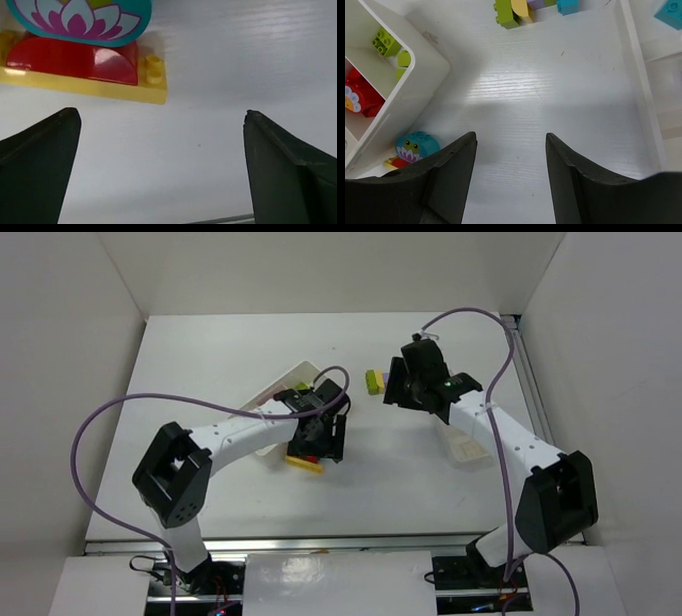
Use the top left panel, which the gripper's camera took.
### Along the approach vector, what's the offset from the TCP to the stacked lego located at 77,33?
32 mm

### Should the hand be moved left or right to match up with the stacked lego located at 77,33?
left

